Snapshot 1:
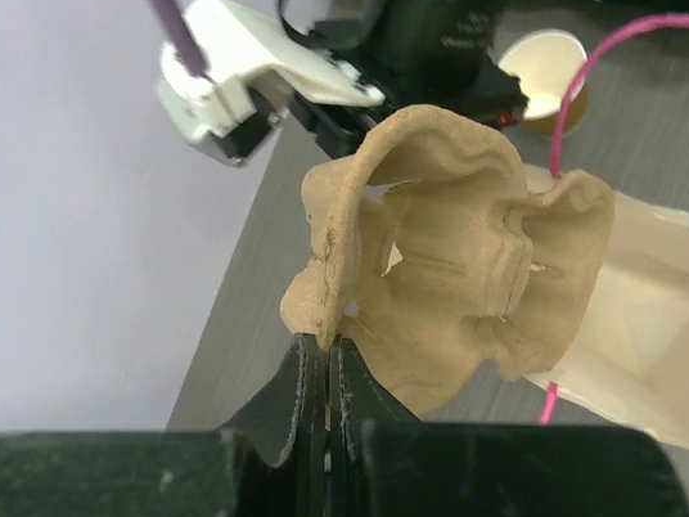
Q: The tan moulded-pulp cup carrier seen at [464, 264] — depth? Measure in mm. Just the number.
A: 202
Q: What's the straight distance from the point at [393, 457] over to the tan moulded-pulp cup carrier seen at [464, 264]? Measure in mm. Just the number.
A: 176
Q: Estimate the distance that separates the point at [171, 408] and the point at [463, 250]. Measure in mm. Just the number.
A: 777
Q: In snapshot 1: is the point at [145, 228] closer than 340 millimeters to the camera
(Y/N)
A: N
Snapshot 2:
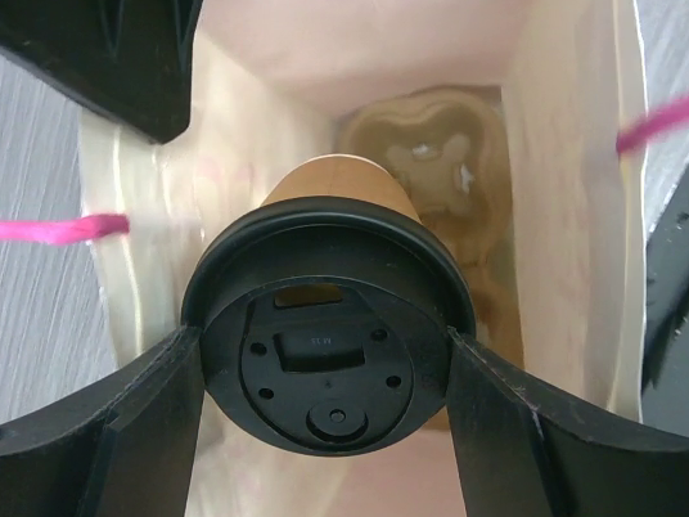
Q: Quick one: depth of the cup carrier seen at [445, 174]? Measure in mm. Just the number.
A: 319
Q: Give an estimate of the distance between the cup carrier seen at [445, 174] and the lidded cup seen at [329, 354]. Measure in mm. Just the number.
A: 205
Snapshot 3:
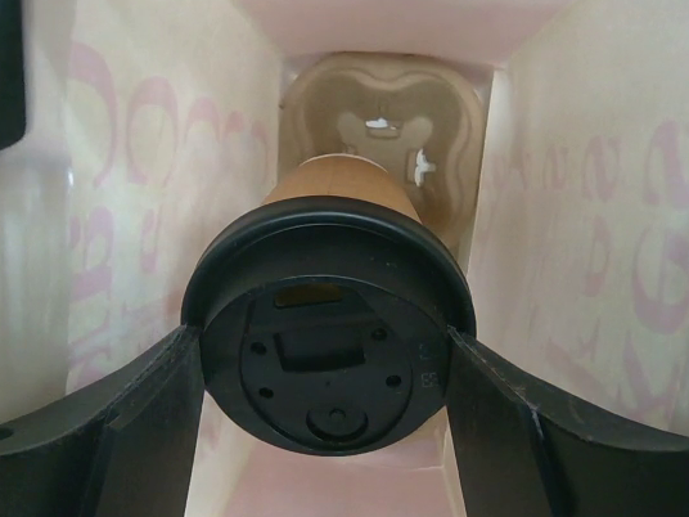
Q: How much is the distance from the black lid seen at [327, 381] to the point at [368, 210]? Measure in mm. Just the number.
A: 50
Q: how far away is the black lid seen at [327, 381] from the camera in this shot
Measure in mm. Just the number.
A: 145
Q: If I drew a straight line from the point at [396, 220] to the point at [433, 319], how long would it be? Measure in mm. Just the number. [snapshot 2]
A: 28
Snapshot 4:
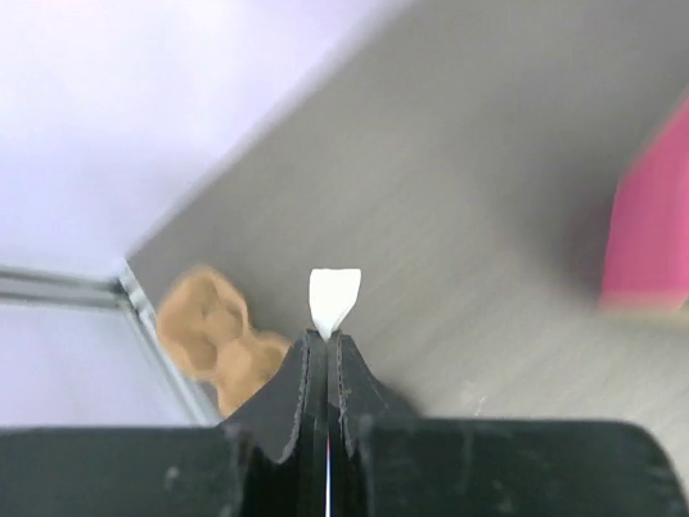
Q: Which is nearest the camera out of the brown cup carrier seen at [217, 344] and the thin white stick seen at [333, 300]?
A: thin white stick
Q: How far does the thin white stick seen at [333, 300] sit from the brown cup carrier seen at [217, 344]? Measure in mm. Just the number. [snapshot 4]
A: 414
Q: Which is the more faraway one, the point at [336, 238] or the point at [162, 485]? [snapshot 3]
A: point at [336, 238]
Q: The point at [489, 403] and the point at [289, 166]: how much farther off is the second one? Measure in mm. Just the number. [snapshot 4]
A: 99
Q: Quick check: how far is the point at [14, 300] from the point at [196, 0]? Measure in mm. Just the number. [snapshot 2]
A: 455
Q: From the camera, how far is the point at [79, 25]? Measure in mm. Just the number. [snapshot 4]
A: 372
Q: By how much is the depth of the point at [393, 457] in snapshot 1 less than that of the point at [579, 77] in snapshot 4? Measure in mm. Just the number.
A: 441
